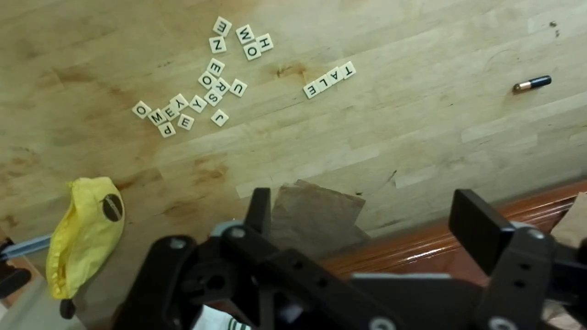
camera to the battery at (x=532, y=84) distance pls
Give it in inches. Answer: 19.6 inches
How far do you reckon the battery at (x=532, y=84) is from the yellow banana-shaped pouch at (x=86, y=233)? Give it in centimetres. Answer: 68.0 centimetres
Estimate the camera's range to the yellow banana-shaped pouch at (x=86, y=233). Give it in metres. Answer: 0.476 metres
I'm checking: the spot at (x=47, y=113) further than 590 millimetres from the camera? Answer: no
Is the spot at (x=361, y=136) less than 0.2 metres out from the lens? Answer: no
